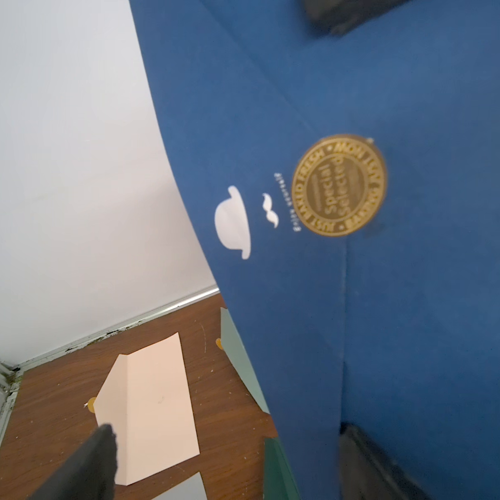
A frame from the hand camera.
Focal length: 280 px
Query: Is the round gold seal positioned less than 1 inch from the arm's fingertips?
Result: No.
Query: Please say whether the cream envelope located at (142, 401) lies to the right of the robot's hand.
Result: No.
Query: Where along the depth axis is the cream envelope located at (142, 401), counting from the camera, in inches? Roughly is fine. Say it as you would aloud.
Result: Eighteen inches.
